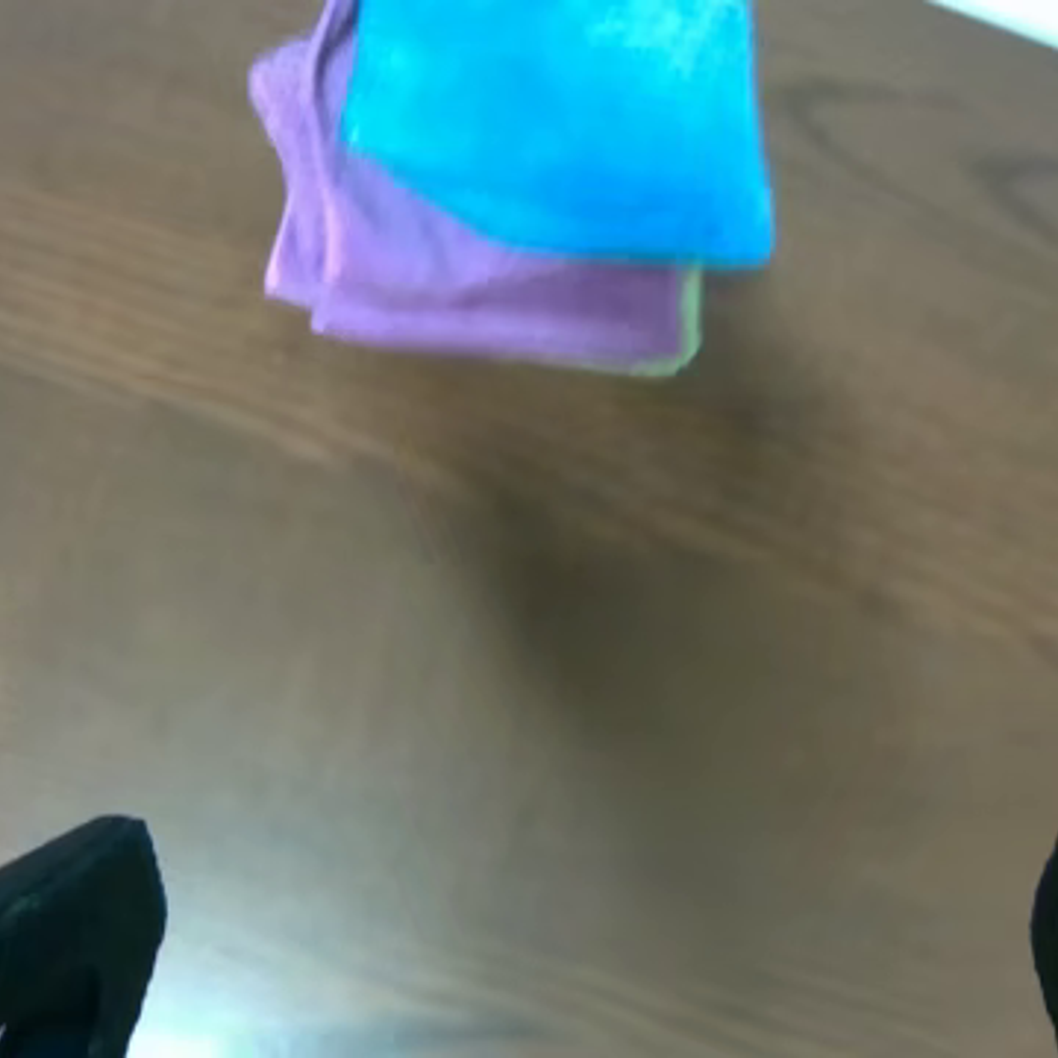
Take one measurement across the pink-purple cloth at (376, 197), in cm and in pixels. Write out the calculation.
True size ~ 16.7 cm
Opposite edges: (253, 100), (594, 370)
Apparent size = sqrt((594 - 253)**2 + (370 - 100)**2) = 435 px
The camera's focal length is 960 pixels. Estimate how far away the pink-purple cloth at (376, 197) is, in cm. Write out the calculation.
Distance = focal length * true size / apparent size = 960 * 16.7 / 435 = 36.9 cm
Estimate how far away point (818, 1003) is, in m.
0.36
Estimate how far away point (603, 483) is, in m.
0.40
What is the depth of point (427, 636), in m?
0.37
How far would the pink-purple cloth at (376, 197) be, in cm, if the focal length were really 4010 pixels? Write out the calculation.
Distance = focal length * true size / apparent size = 4010 * 16.7 / 435 = 153.9 cm
